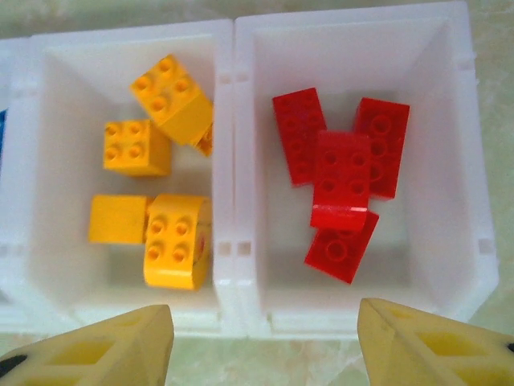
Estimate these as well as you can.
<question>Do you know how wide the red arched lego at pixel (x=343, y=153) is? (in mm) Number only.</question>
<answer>31</answer>
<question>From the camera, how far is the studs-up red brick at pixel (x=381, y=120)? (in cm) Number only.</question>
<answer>21</answer>
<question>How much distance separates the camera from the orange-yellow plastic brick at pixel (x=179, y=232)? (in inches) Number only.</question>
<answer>8</answer>
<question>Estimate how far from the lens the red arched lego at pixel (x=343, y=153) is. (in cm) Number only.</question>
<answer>18</answer>
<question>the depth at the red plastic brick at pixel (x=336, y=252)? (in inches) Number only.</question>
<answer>8</answer>
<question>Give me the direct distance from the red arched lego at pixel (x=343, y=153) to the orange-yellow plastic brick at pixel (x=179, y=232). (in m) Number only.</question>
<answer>0.11</answer>
